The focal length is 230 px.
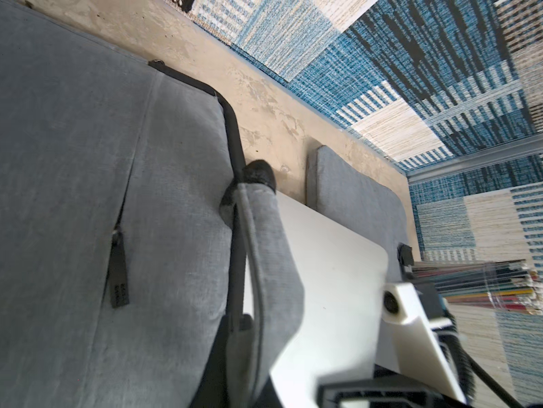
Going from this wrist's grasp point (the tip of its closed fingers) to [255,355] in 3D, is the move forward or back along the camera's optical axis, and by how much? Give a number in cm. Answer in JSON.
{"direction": "back", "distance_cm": 2.5}

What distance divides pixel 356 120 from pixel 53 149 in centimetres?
55.3

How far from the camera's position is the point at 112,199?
0.166 meters

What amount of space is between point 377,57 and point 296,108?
0.151m

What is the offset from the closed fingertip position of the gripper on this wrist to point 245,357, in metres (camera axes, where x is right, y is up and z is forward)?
(0.005, 0.002, -0.022)

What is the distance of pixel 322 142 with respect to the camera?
0.452 meters

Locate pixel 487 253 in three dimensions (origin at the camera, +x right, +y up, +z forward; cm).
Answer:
(55.6, -12.1, 68.4)

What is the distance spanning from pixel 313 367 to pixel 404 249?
39.4 centimetres

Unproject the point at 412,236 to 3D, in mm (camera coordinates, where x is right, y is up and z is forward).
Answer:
(361, -79, 653)

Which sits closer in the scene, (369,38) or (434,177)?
(369,38)

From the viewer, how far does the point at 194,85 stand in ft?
0.875

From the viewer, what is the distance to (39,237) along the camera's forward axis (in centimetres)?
13.3

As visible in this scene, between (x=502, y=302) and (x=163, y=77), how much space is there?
625mm

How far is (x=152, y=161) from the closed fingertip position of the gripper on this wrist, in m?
0.162

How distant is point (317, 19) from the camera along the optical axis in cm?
34.6

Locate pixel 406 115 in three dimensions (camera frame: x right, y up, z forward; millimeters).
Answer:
(290, 182, 540)

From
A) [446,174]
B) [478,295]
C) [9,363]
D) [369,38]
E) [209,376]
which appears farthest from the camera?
[446,174]

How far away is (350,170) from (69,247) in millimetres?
417

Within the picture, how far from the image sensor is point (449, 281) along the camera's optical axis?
1.648 feet

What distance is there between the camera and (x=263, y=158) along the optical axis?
0.337m

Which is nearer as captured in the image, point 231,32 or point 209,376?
point 209,376

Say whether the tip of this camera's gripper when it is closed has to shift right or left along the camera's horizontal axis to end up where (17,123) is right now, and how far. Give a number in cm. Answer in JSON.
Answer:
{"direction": "left", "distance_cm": 16.8}

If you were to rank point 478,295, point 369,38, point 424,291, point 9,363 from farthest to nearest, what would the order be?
point 478,295 → point 369,38 → point 424,291 → point 9,363

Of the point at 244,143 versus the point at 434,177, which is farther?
the point at 434,177

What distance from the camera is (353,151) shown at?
539 millimetres

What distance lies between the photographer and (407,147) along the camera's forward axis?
0.650 metres

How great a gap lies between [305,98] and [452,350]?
42.1cm
